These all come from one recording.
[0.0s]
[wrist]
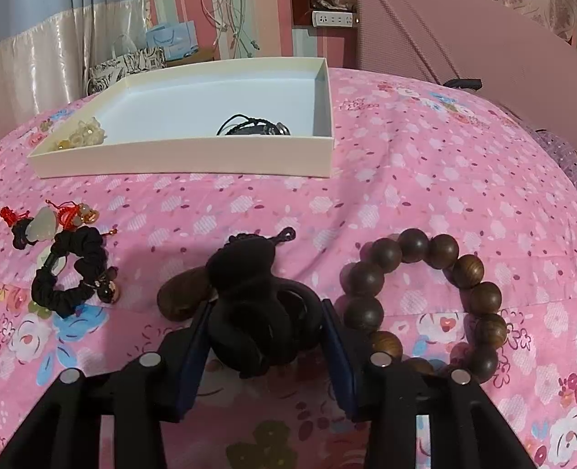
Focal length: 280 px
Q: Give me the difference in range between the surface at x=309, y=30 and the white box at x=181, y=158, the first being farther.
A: The surface at x=309, y=30 sits 24.6 inches further back.
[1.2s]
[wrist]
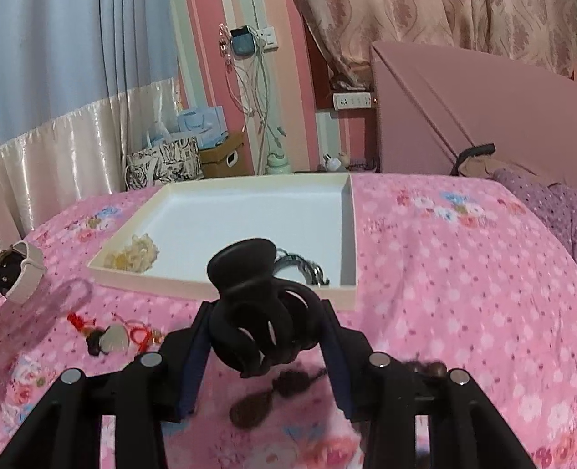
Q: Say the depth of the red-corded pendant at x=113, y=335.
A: That's 9.1 inches.
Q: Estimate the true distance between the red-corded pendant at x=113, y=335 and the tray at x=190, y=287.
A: Somewhere around 3.9 inches.
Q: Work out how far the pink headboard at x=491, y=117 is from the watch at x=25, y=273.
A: Close to 49.5 inches.
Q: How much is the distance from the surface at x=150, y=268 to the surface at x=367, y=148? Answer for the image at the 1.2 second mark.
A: I get 38.4 inches.
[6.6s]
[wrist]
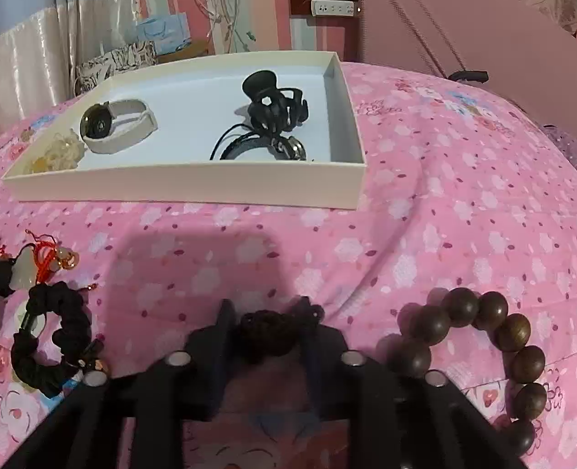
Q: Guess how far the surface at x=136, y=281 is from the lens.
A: Depth: 5.3 inches.
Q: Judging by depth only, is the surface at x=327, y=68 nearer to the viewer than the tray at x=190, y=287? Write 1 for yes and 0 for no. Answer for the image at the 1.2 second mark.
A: 0
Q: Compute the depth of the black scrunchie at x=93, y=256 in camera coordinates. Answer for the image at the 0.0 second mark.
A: 5.4 inches, roughly.
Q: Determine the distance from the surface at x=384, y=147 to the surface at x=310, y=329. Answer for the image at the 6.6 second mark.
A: It comes to 6.2 inches.
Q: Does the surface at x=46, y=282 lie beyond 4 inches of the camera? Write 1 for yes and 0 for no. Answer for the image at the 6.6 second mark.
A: 1
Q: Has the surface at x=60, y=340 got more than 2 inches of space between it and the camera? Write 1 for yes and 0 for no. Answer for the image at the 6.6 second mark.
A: 1
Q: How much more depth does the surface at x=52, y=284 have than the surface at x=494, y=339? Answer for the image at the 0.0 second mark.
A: About 1.1 inches further away.
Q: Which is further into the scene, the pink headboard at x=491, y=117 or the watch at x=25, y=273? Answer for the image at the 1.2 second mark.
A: The pink headboard is deeper.
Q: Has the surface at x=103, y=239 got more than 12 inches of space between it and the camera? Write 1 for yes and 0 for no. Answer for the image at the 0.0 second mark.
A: 0
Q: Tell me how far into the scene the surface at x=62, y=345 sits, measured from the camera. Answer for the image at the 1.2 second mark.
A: Around 8.8 inches.
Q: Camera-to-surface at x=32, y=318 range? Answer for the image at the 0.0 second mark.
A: The camera is 4.5 inches from the surface at x=32, y=318.
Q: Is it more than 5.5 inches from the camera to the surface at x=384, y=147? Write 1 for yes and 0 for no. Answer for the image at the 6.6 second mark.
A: 1
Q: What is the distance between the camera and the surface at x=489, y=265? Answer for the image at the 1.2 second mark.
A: 10.2 inches or so.
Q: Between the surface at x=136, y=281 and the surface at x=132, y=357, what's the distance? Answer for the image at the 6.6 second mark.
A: Estimated: 1.7 inches.
